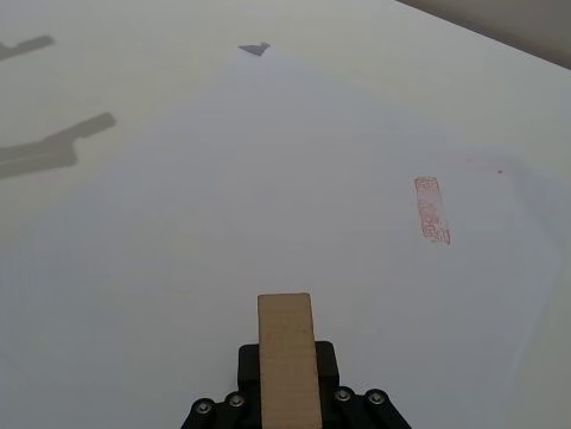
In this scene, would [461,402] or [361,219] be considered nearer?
[461,402]

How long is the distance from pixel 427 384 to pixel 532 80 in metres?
0.21

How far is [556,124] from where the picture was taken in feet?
0.89

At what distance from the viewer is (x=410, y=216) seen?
23.0 cm

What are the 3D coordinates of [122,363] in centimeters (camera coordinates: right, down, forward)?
(-6.3, 5.8, 17.8)

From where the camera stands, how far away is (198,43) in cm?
29.6

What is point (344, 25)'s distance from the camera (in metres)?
0.32

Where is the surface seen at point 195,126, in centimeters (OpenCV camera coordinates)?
(-4.9, -4.8, 25.6)

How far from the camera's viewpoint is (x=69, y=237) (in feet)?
0.69

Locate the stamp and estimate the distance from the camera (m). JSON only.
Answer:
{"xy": [287, 364], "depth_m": 0.142}

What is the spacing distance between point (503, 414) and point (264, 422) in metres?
0.10

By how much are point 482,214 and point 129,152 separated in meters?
0.18

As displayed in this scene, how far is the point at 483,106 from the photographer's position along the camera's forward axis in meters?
0.28

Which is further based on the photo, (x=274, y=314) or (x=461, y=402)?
(x=461, y=402)

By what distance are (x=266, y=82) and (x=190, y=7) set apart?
89 mm

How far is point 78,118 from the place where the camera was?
0.834 feet

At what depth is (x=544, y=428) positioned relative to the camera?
17.5 cm
